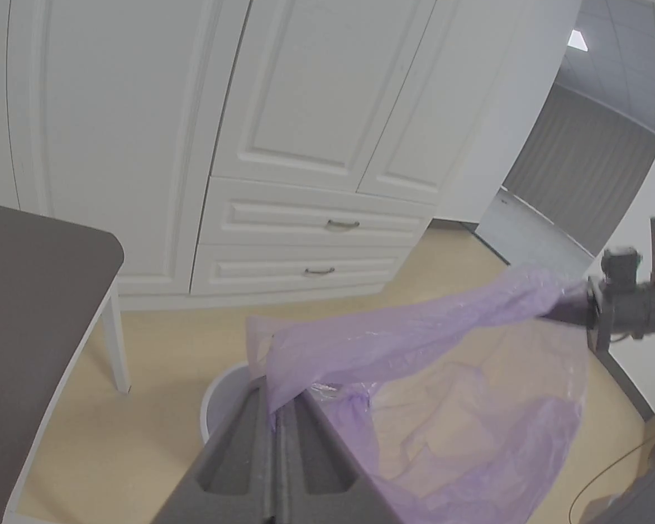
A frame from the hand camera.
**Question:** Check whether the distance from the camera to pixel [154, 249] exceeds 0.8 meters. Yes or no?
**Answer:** No.

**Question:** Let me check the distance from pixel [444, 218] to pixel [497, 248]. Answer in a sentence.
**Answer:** Measured in 3D, the distance from pixel [444, 218] to pixel [497, 248] is 0.8 meters.

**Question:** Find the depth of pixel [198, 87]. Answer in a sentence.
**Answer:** The distance from the camera to pixel [198, 87] is 0.4 meters.

